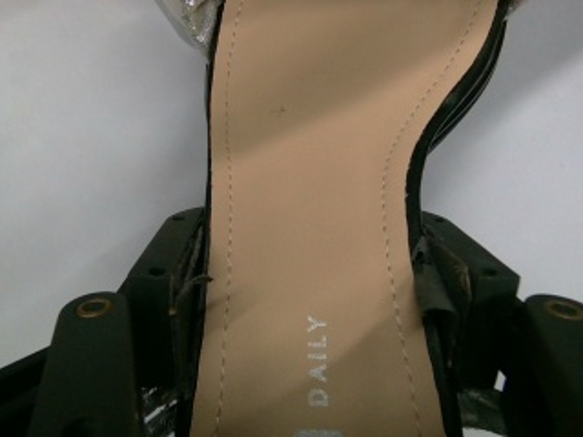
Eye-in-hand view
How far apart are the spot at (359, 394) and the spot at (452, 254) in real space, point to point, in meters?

around 0.032 meters

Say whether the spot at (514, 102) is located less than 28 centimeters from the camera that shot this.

yes

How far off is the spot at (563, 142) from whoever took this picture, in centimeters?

around 15.0 centimeters

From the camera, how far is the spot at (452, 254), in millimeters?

around 79 millimeters

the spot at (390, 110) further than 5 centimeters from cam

yes

